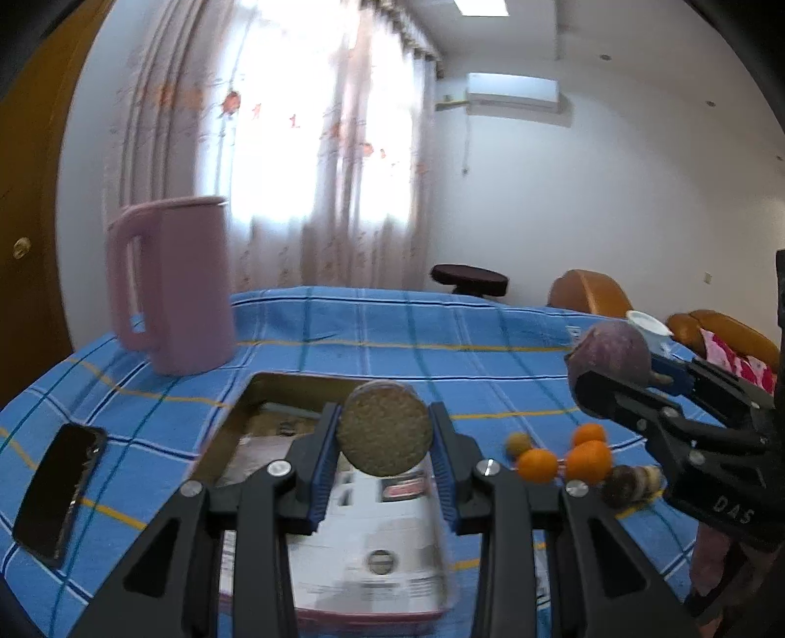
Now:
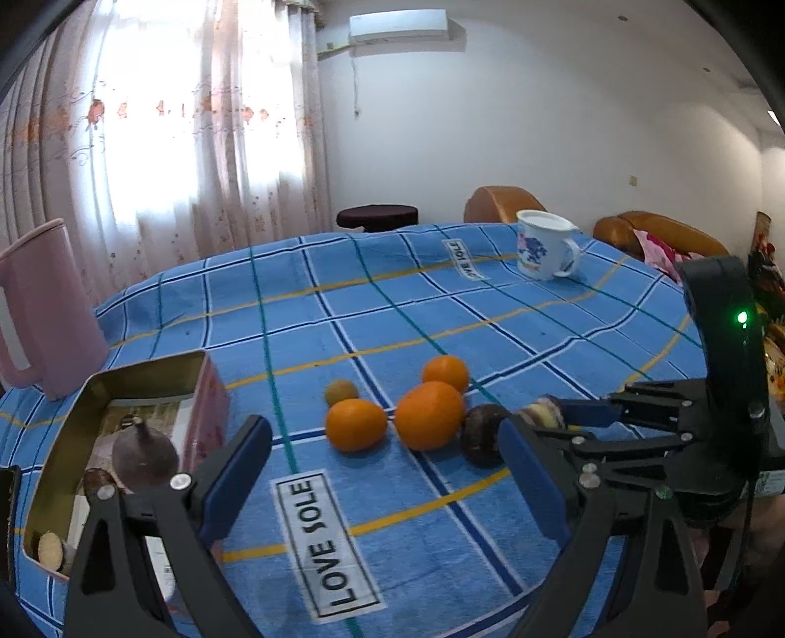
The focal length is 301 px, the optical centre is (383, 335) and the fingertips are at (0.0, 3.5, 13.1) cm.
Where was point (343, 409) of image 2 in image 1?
[533, 455]
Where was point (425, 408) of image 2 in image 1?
[587, 459]
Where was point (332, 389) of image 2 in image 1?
[514, 438]
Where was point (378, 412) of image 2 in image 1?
[554, 461]
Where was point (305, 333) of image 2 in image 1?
[466, 386]
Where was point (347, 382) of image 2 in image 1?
[524, 434]
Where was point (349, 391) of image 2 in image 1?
[528, 442]
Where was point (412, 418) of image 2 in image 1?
[580, 466]
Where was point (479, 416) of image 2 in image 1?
[617, 472]
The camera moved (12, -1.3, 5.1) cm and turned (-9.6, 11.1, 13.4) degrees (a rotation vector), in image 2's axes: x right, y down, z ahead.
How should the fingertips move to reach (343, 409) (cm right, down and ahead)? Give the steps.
Same point in image 1: (533, 455)
Lens distortion: too large to triangulate
Depth by eye: about 18.1 cm
Right of the camera: about -2.5 cm
Down from the camera: about 4.6 cm
From the fingertips = (right, down, depth) - fingertips = (-2.5, 4.6, 18.1) - (0.0, 3.5, 13.1) = (-2.5, 1.1, 5.0) cm
If I closed now, would that point be between the fingertips? no
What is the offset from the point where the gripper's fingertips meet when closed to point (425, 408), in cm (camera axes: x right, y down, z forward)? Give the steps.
Same point in image 1: (587, 459)
Lens distortion: too large to triangulate
Depth by eye: about 17.2 cm
Right of the camera = (x - centre x) * depth / focal length = (425 - 383) * 17.2 / 301 = 2.4 cm
Down from the camera = (y - centre y) * depth / focal length = (408 - 335) * 17.2 / 301 = 4.2 cm
From the fingertips = (right, down, depth) - fingertips = (2.4, 4.2, 17.2) - (0.0, 3.5, 13.1) = (2.4, 0.7, 4.1) cm
If I closed now, would that point be between the fingertips? no
